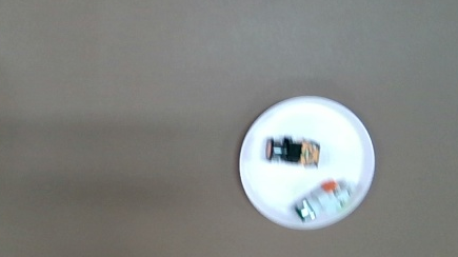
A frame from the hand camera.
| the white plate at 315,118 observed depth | 57.0 cm |
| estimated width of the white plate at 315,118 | 18.6 cm |
